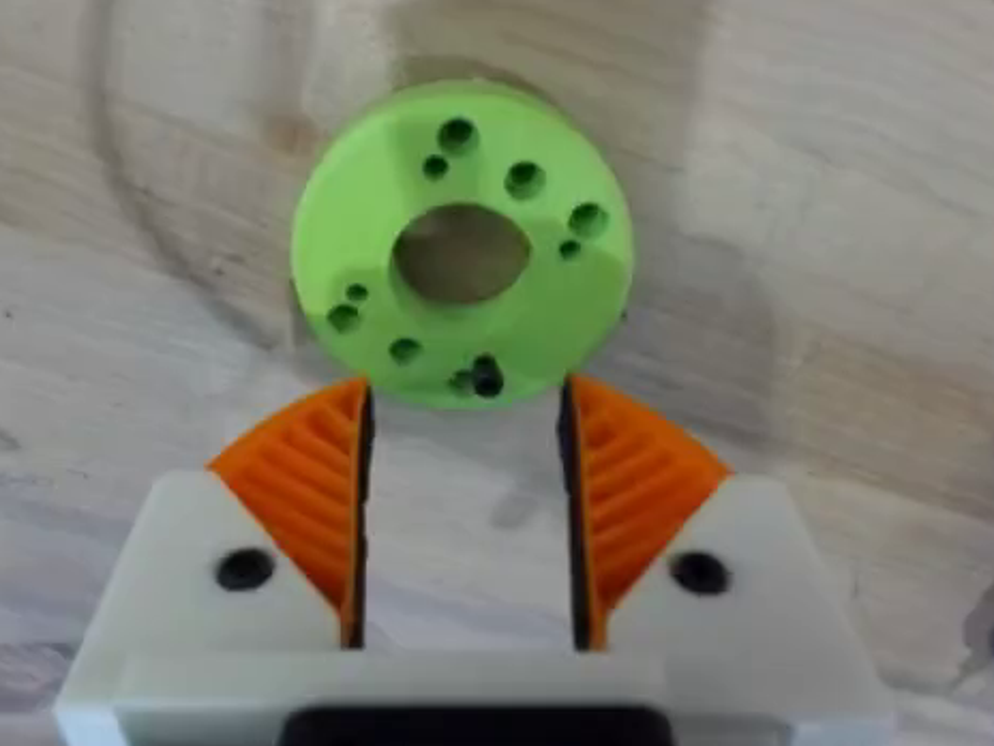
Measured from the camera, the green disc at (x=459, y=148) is 189 millimetres away.
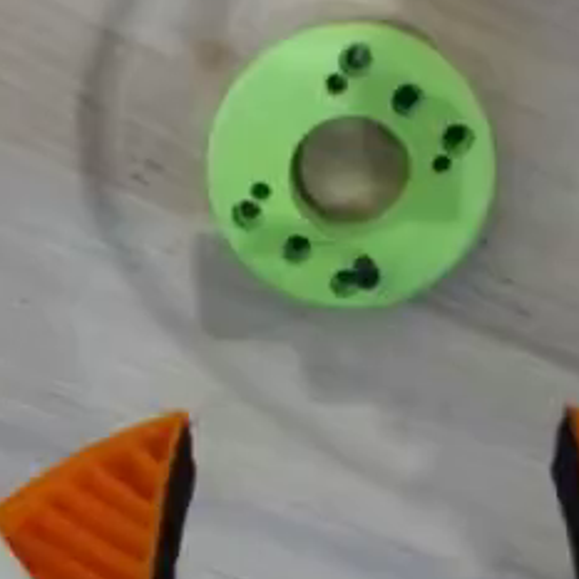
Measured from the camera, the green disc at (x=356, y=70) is 270 millimetres away.
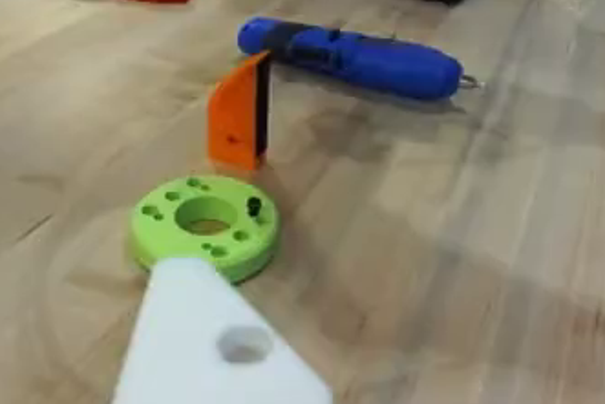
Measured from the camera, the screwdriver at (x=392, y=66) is 572 millimetres away.
